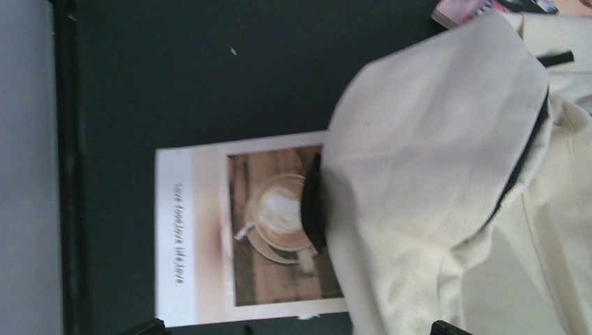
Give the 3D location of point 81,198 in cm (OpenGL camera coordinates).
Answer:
(-24.0, -3.2, -33.2)

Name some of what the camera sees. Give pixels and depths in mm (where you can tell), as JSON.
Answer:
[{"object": "booklet", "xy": [209, 231], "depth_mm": 267}, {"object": "black strap", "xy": [313, 209]}]

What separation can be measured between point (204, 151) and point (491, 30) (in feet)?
0.785

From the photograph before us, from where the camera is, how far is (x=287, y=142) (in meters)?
0.278

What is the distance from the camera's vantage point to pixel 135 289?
0.993ft

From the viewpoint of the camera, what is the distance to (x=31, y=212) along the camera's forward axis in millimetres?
318

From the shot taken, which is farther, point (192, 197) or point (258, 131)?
point (258, 131)

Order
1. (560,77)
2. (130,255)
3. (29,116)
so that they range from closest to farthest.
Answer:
(560,77)
(130,255)
(29,116)

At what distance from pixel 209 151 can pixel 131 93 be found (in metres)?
0.151

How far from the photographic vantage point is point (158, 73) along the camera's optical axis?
35.6cm

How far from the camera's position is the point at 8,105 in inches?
12.81

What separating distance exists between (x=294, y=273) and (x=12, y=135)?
33.2cm

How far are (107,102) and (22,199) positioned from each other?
5.27 inches

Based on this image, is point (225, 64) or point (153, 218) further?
point (225, 64)

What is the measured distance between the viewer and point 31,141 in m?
0.339

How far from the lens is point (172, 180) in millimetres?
280

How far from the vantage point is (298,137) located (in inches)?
10.94

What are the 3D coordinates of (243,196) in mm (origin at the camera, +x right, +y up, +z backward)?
(-49, -24, -272)
